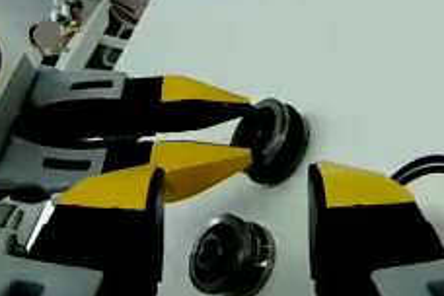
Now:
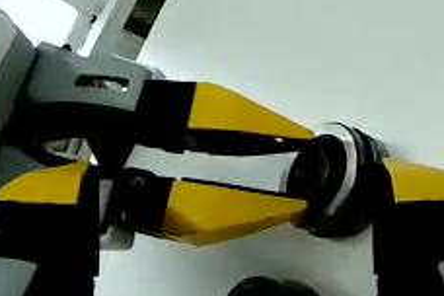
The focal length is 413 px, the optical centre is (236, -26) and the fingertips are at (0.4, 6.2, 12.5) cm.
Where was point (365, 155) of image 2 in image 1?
[291, 121]
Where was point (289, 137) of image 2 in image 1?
[233, 102]
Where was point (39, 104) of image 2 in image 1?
[41, 106]
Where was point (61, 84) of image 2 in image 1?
[59, 90]
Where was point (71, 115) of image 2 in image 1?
[69, 109]
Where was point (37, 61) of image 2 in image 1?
[38, 77]
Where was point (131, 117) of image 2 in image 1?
[117, 103]
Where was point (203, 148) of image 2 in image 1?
[172, 129]
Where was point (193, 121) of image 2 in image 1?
[164, 98]
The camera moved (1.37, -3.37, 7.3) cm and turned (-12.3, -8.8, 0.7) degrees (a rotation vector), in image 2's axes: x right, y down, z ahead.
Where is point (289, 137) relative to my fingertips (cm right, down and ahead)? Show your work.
Match in image 1: (233, 102)
Lens distortion: significant, but it mostly cancels in the depth
With the camera's turn undone = (233, 102) rotated by (12.3, 8.8, -0.7) degrees = (297, 10)
Disparity in y = 10 - 137 = -127 px
Pixels from centre = 10 - (-26) = 36 px
Depth = (focal length * move down - pixels from centre * move ahead) / disparity = (413 * (-3.37) - 36 * 7.3) / (-127) = (-1391.81 - 262.8) / (-127) = -1654.61 / (-127) = 13.0 cm
Right of the camera ≈ 1.8 cm
Down from the camera ≈ 5.5 cm
Offset = (right, down, depth) - fingertips = (1.8, 5.5, 13.0) - (0.4, 6.2, 12.5) = (1.4, -0.7, 0.5) cm
Between the fingers? yes
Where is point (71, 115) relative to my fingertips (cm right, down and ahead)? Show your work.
Match in image 1: (69, 109)
Lens distortion: significant, but it mostly cancels in the depth
With the camera's turn undone = (69, 109) rotated by (12.3, 8.8, -0.7) degrees = (146, 13)
Disparity in y = 13 - 115 = -102 px
Pixels from centre = 13 - (-26) = 39 px
Depth = (focal length * move down - pixels from centre * move ahead) / disparity = (413 * (-3.37) - 39 * 7.3) / (-102) = (-1391.81 - 284.7) / (-102) = -1676.51 / (-102) = 16.4 cm
Right of the camera ≈ -7.3 cm
Down from the camera ≈ 6.3 cm
Offset = (right, down, depth) - fingertips = (-7.3, 6.3, 16.4) - (0.4, 6.2, 12.5) = (-7.7, 0.1, 3.9) cm
Between the fingers? no
